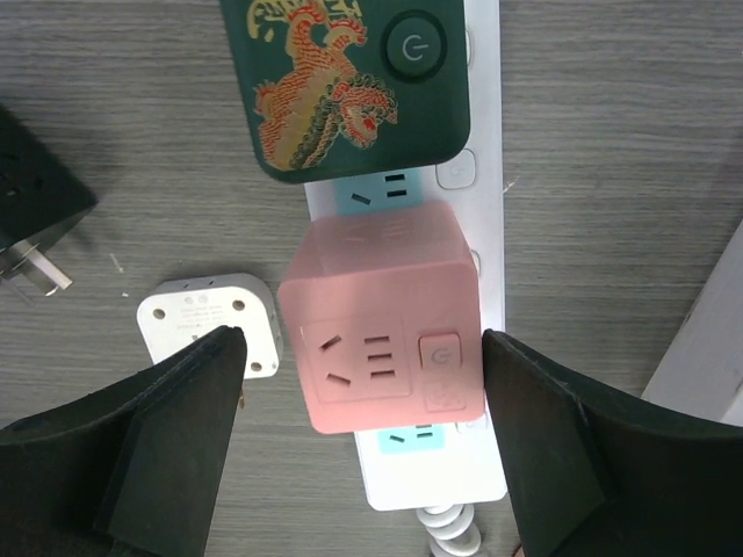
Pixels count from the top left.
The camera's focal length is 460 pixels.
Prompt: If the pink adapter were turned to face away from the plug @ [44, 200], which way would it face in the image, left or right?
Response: right

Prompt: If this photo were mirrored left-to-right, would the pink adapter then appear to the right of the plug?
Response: no

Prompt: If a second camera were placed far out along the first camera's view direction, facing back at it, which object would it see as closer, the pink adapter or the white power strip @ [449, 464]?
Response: the white power strip

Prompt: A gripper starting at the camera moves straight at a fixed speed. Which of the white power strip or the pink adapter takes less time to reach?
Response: the pink adapter

